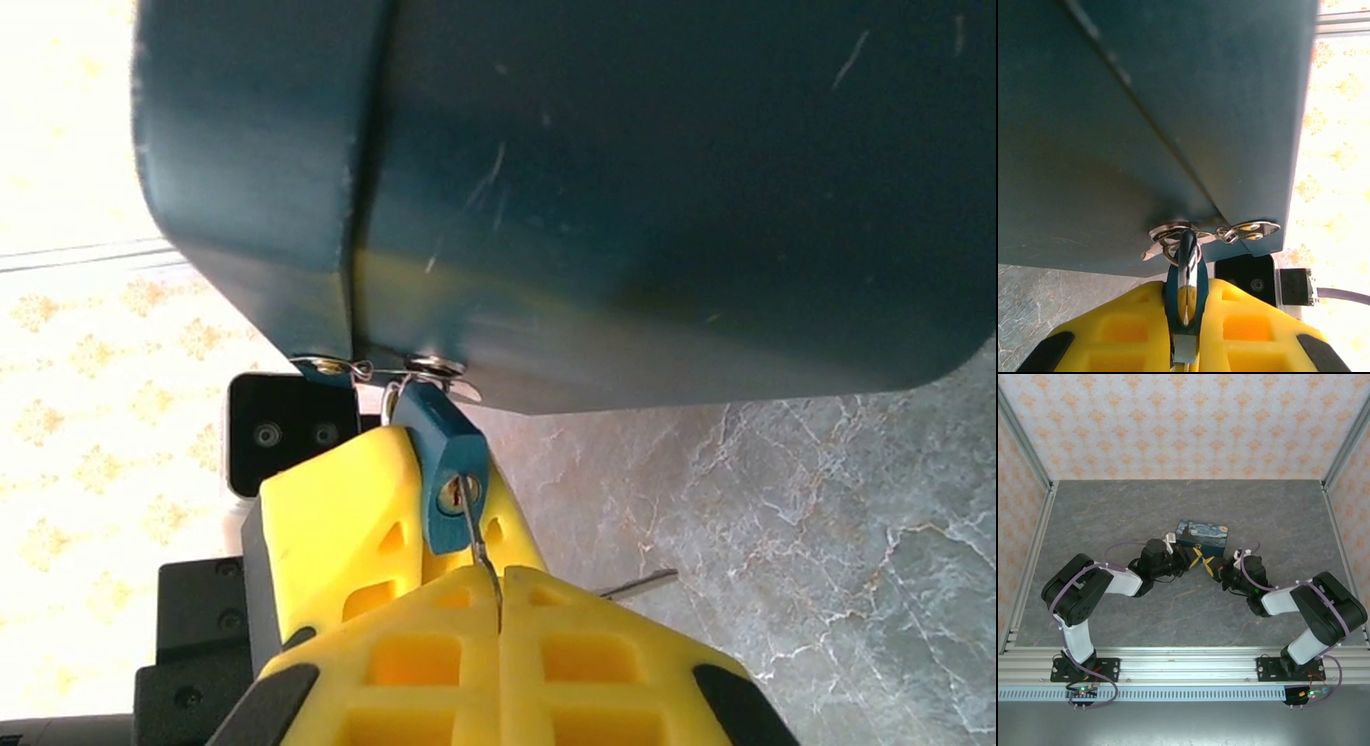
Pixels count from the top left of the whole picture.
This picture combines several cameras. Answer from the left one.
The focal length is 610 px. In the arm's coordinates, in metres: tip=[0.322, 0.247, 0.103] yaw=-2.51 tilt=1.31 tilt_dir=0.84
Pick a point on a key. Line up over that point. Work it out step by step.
Key: at (473, 518)
Where the gripper would land: (959, 480)
Offset right in the image ~ -0.019 m
Offset up in the image ~ -0.004 m
Image right, in the arm's axes = (cos(yaw), sin(yaw)) = (cos(-2.51), sin(-2.51)) = (-0.807, -0.590)
Image up, in the arm's axes = (-sin(yaw), cos(yaw)) = (0.590, -0.807)
Move = offset right * image right + offset up * image up = -0.019 * (-0.807, -0.590) + (-0.004) * (0.590, -0.807) = (0.013, 0.014) m
Target = tip + move = (0.322, 0.247) + (0.013, 0.014) = (0.335, 0.261) m
Length of the move = sqrt(0.013**2 + 0.014**2) = 0.019 m
Lined up before moving (within 0.02 m)? 0.019 < 0.02, so yes
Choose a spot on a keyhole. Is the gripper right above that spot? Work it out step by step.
Keyhole: at (449, 494)
Where the gripper would land: (959, 480)
Offset right in the image ~ -0.021 m
Offset up in the image ~ 0.000 m
Image right, in the arm's axes = (cos(yaw), sin(yaw)) = (cos(-2.51), sin(-2.51)) = (-0.807, -0.590)
Image up, in the arm's axes = (-sin(yaw), cos(yaw)) = (0.590, -0.807)
Move = offset right * image right + offset up * image up = -0.021 * (-0.807, -0.590) + 0.000 * (0.590, -0.807) = (0.017, 0.012) m
Target = tip + move = (0.322, 0.247) + (0.017, 0.012) = (0.339, 0.259) m
Length of the move = sqrt(0.017**2 + 0.012**2) = 0.021 m
Lined up (within 0.02 m)? 0.021 >= 0.02, so no
